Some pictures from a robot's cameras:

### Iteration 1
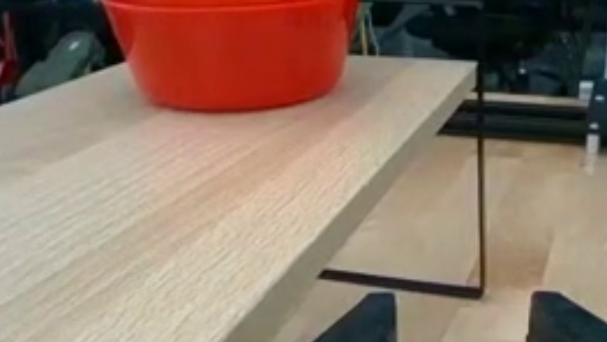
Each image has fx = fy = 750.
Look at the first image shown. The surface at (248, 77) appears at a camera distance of 34 cm.

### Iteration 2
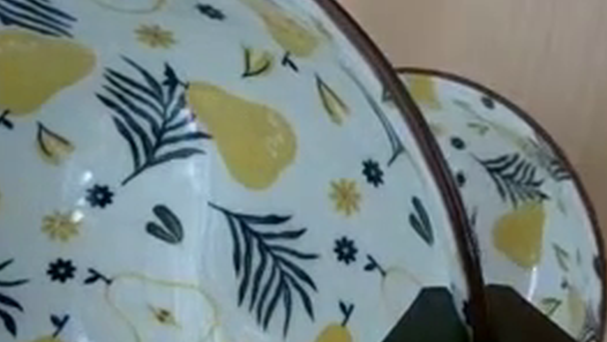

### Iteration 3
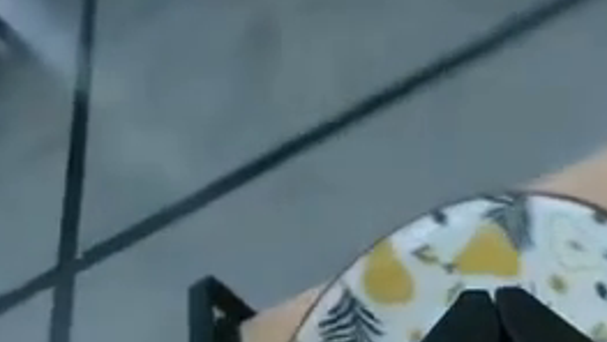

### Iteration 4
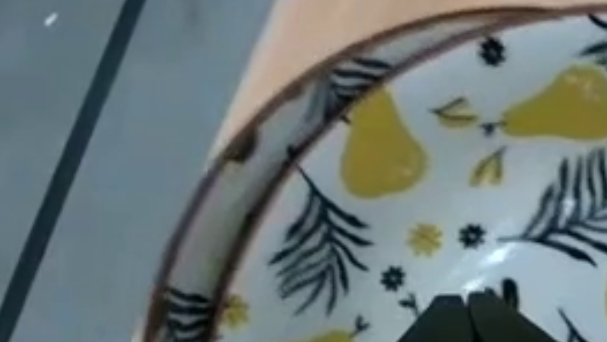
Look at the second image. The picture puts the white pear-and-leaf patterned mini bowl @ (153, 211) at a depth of 16 cm.
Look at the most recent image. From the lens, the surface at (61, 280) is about 167 cm away.
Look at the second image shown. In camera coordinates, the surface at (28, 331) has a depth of 16 cm.
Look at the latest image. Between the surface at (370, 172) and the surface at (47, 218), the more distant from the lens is the surface at (47, 218).
